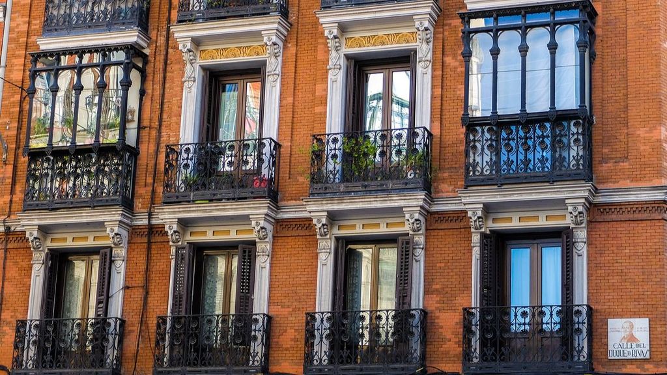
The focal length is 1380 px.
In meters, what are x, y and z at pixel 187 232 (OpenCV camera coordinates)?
(-2.68, 0.82, 25.30)

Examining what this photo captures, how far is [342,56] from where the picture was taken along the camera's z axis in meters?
25.4

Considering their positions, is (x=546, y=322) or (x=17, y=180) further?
(x=17, y=180)

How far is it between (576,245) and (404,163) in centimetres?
335

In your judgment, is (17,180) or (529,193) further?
(17,180)

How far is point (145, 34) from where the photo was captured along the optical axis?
26.7 metres

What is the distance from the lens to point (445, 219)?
23969 mm

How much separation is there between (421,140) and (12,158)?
8.41 m

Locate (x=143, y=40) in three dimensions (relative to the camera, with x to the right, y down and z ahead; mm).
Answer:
(-3663, -2834, 26672)

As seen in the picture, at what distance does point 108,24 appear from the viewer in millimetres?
26828

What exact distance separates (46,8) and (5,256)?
503 centimetres

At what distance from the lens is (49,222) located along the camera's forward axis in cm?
2569

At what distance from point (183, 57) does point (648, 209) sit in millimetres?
9332

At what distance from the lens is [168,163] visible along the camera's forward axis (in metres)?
25.6

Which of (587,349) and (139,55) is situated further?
(139,55)

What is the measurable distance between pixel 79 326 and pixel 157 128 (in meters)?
4.01

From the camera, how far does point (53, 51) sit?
26609 millimetres

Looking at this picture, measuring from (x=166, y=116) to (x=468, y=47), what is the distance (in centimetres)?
617

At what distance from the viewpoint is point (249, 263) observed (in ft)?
81.5

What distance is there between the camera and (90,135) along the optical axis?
26.3 m

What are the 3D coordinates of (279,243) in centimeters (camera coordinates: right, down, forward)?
(-98, 101, 2486)
